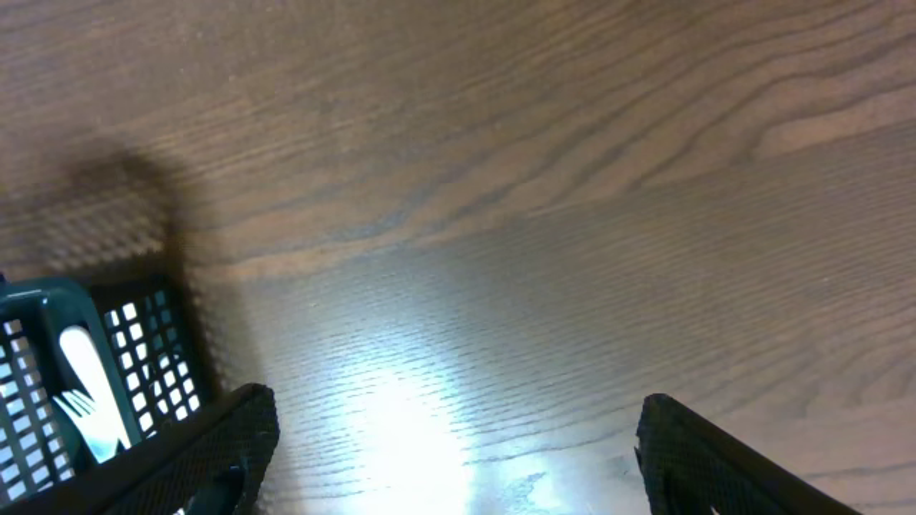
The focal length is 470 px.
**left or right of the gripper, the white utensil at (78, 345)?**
left

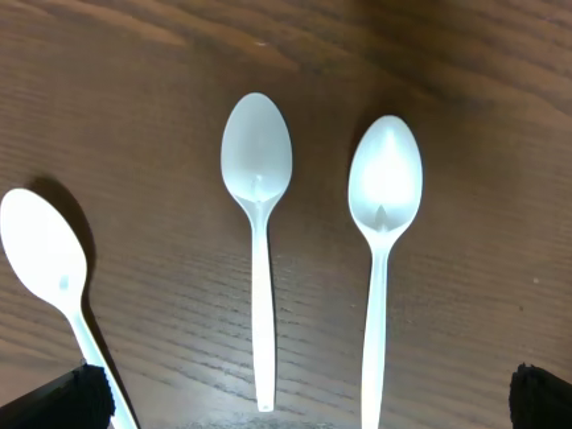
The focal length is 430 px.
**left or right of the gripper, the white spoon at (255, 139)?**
left

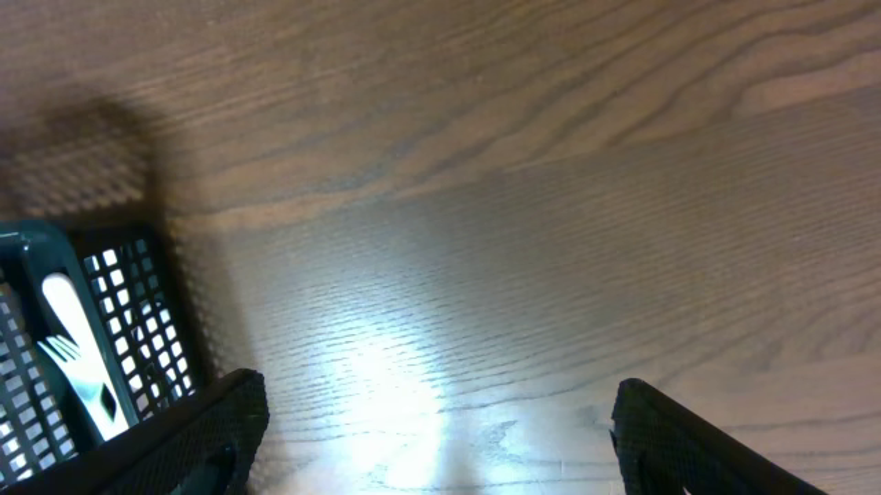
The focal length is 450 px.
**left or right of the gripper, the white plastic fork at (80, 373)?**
left

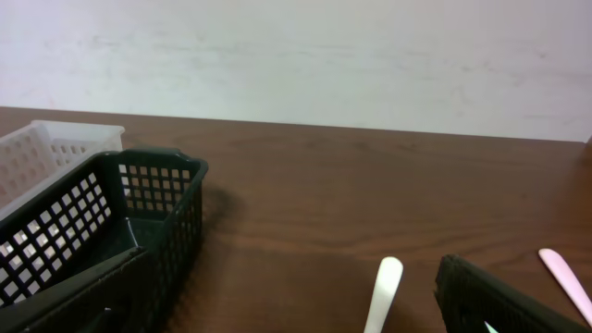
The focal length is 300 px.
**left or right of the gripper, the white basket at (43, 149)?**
left

